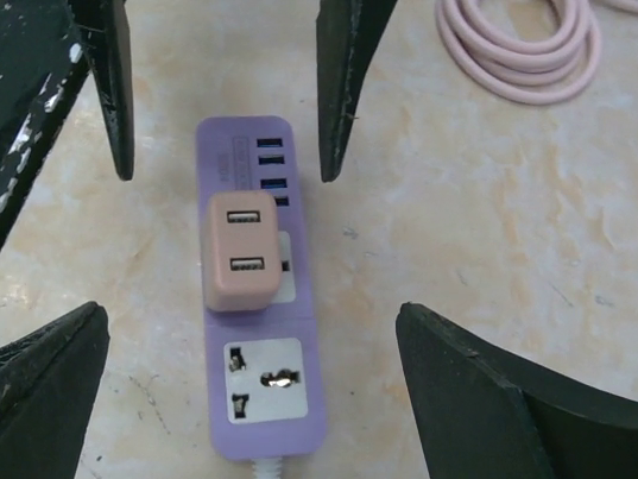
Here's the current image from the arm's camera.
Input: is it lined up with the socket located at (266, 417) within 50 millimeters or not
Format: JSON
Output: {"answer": false}
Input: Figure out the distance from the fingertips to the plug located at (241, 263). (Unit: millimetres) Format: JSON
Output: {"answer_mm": 39}
